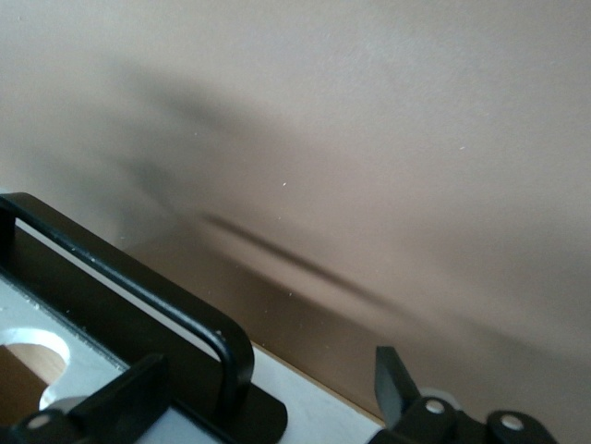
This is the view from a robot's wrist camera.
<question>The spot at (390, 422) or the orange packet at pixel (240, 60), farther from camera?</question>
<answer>I'd need a view that shows the orange packet, and this one doesn't.</answer>
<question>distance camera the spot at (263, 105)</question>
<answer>Approximately 10.7 inches.</answer>
